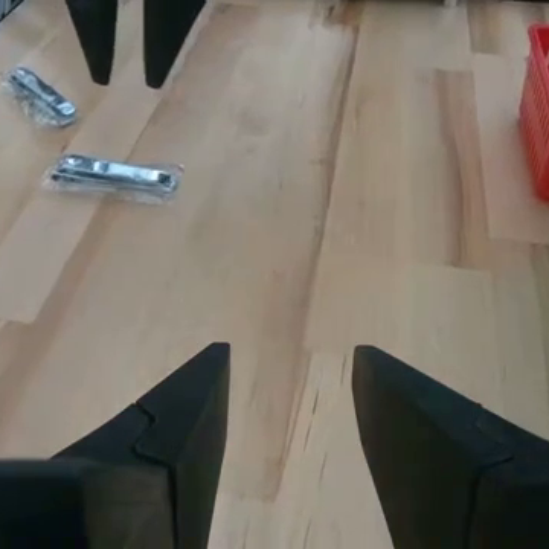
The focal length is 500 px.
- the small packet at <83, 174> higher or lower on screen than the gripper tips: higher
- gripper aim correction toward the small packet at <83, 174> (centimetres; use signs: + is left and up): 11.9, 0.7
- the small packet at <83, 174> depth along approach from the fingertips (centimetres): 22.0
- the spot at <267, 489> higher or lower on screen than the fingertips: lower
